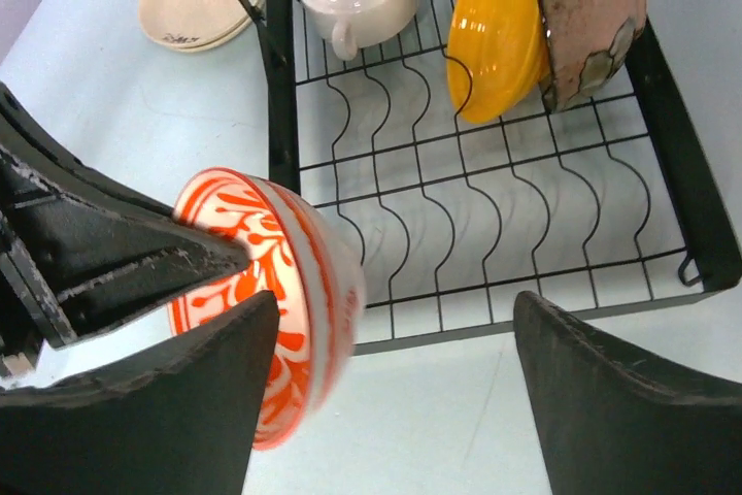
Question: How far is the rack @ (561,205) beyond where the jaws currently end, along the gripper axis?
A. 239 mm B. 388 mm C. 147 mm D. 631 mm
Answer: C

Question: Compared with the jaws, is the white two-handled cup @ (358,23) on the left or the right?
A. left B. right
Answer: A

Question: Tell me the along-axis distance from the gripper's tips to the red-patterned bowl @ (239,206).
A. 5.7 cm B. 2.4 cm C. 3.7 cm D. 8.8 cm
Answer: A

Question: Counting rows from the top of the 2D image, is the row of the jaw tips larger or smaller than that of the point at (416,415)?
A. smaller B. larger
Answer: A

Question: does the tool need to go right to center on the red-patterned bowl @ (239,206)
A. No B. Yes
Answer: A

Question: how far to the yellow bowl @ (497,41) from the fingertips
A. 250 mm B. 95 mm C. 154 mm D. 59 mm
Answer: A

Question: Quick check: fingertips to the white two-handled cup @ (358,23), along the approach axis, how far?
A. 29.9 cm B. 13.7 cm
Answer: A

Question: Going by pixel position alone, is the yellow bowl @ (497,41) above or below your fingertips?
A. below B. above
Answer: B

